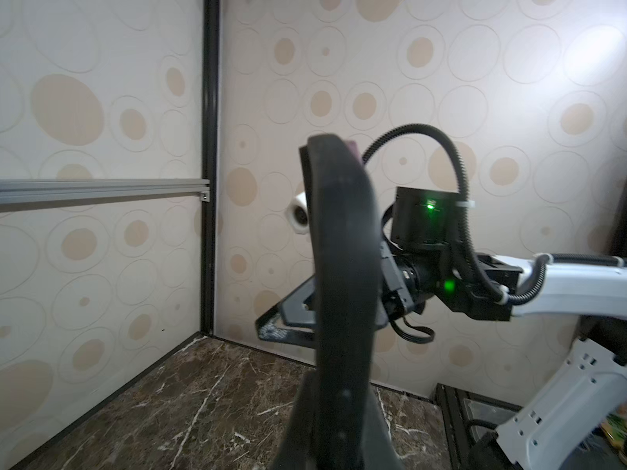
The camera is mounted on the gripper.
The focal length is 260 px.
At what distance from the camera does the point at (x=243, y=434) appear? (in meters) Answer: 0.534 meters
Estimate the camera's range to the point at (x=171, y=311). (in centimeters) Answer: 77.2 centimeters
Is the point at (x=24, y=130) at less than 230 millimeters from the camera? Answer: no
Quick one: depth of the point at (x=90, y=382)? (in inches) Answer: 23.5 inches
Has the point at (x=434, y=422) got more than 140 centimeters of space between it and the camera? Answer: no
